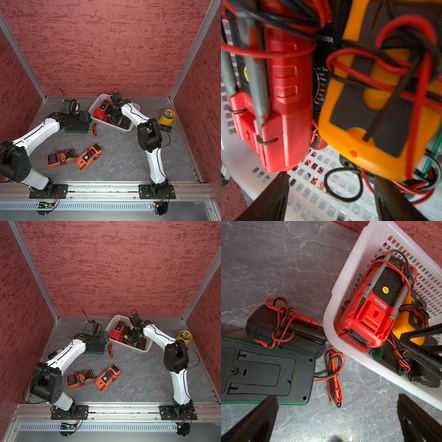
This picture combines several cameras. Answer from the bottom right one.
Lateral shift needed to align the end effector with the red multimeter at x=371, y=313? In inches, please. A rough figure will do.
That's 2 in right.
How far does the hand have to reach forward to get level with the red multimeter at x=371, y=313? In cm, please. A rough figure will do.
Approx. 13 cm.
